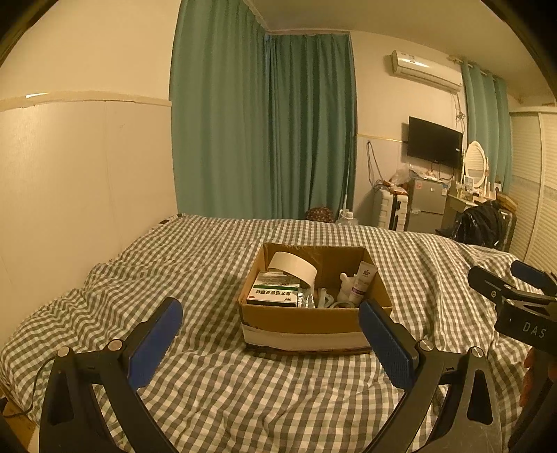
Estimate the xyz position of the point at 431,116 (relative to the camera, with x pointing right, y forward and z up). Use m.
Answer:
(1.749, 1.542, 1.326)

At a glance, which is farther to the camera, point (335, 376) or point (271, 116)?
point (271, 116)

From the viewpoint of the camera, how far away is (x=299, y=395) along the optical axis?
0.235m

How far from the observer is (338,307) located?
1.203 ft

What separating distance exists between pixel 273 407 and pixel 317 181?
231.8 centimetres

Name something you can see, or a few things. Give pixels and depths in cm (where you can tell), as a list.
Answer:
- cardboard box (306, 319): 26.5 cm
- air conditioner (426, 70)
- small grey fridge (427, 206): 159.1 cm
- dark television (434, 146): 161.1 cm
- white suitcase (389, 208): 168.0 cm
- green-and-white medicine box (273, 296): 30.9 cm

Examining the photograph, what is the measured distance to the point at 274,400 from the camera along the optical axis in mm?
226

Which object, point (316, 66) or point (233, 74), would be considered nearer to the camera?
point (233, 74)

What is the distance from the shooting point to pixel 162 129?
2.208ft

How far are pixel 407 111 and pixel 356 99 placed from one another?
0.581 metres

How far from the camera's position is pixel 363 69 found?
161.2 centimetres

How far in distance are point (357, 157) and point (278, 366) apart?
2203mm

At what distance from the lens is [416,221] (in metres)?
1.665

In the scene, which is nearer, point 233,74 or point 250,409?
point 250,409

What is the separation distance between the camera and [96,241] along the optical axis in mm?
456

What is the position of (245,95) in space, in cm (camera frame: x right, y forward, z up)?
(-19.8, 139.7, 112.0)

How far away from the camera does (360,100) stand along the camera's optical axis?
1775 millimetres

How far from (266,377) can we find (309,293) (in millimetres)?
158
